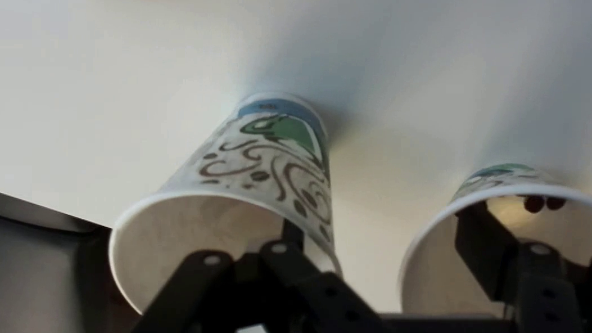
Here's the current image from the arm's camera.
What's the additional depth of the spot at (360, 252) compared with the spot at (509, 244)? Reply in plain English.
From the camera, the spot at (360, 252) is more distant than the spot at (509, 244) by 165 mm.
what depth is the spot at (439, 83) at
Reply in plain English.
The camera sees the spot at (439, 83) at a depth of 212 mm.
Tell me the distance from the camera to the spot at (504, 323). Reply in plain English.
In this image, the depth of the spot at (504, 323) is roughly 92 mm.
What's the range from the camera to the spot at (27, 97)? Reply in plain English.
The depth at the spot at (27, 97) is 261 mm.
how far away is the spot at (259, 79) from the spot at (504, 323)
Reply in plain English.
The spot at (504, 323) and the spot at (259, 79) are 173 mm apart.
